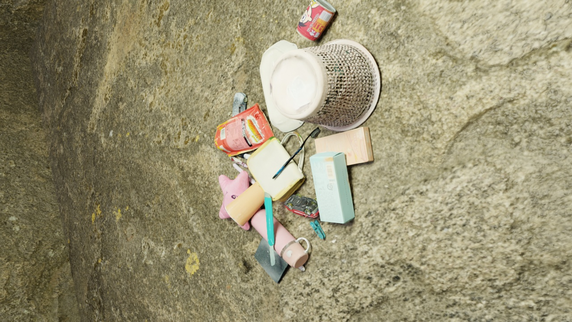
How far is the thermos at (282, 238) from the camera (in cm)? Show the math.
Opposite edges: (251, 219), (307, 259)
Real span across the view ≈ 19.8 cm
Apparent span = √((307 − 251)² + (259 − 219)²) = 69 px
Focal length ≈ 410 px
Distance = focal length × real span ÷ apparent span = 410 × 19.8 ÷ 69 = 117.7 cm
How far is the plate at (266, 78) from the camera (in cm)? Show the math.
Opposite edges: (278, 41), (285, 132)
Real span across the view ≈ 26.1 cm
Apparent span = √((285 − 278)² + (132 − 41)²) = 91 px
Distance = focal length × real span ÷ apparent span = 410 × 26.1 ÷ 91 = 117.6 cm
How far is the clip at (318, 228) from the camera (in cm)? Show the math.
Opposite edges: (313, 221), (323, 239)
Real span across the view ≈ 5.5 cm
Apparent span = √((323 − 313)² + (239 − 221)²) = 21 px
Distance = focal length × real span ÷ apparent span = 410 × 5.5 ÷ 21 = 107.4 cm
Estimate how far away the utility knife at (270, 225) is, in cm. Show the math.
Opposite edges: (267, 193), (272, 266)
Real span across the view ≈ 20.2 cm
Apparent span = √((272 − 267)² + (266 − 193)²) = 73 px
Distance = focal length × real span ÷ apparent span = 410 × 20.2 ÷ 73 = 113.5 cm
